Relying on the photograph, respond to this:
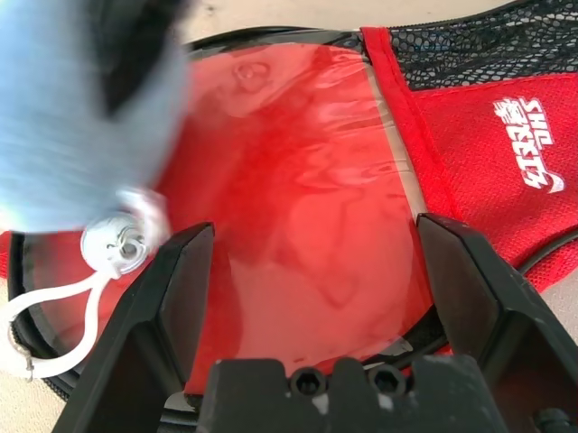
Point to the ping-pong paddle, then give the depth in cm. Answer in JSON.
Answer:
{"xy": [289, 189], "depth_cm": 13.2}

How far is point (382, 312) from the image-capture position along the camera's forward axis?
0.360 ft

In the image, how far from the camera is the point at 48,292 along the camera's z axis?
0.12 metres

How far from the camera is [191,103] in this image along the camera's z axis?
0.516 feet

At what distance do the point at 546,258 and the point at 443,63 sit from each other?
3.54 inches

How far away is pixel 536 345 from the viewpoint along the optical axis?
65 millimetres

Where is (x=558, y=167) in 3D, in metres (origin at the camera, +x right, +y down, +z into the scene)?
(0.092, -0.017, 0.121)

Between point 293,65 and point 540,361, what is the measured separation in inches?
5.51

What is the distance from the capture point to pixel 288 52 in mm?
163

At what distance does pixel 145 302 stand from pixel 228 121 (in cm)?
9.2

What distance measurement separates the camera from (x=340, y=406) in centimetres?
5.5

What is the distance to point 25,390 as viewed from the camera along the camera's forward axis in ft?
0.37

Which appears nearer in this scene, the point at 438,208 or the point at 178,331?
the point at 178,331

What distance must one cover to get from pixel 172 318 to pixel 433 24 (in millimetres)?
167

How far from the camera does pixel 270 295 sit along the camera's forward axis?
0.384 ft

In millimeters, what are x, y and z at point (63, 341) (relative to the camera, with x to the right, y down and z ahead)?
(-74, 40, 116)

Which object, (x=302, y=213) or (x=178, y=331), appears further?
(x=302, y=213)
